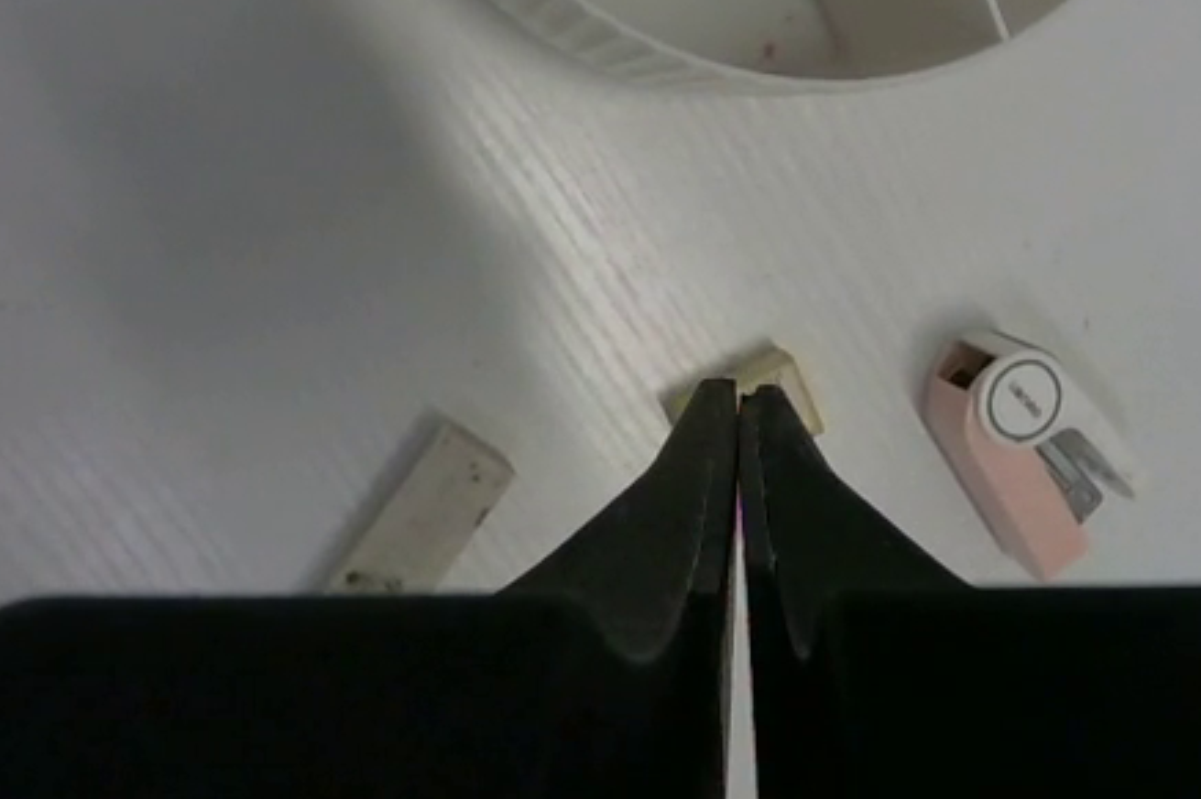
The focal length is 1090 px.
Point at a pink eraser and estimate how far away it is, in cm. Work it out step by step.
Pixel: (1029, 451)
Opposite edges: (945, 350), (1086, 522)
Size in pixels = √((1086 - 945)² + (522 - 350)²) = 222 px
Real size ≈ 5.9 cm
Distance from the camera = focal length × real size / size in pixels = 1090 × 5.9 / 222 = 29.0 cm
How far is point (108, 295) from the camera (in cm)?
22.7
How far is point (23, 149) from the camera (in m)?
0.22
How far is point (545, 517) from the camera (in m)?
0.26
